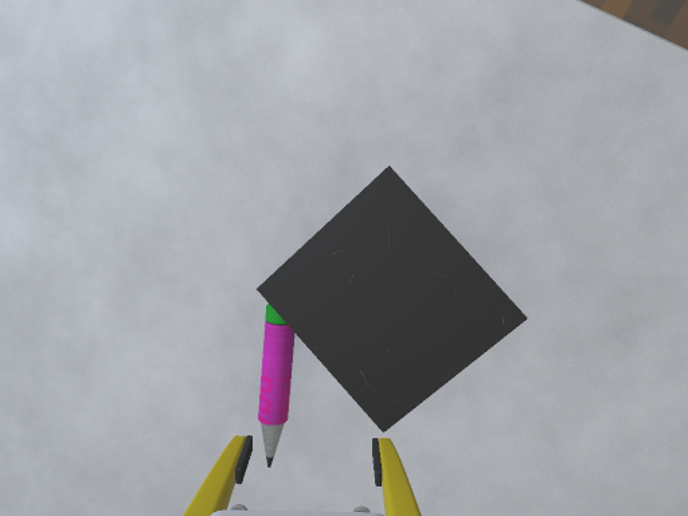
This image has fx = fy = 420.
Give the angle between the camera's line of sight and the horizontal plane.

80°.

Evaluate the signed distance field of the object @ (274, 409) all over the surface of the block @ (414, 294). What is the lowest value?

0.8 centimeters.

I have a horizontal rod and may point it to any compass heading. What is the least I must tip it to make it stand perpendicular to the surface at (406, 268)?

90°.

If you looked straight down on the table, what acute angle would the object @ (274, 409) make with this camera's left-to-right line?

85°.

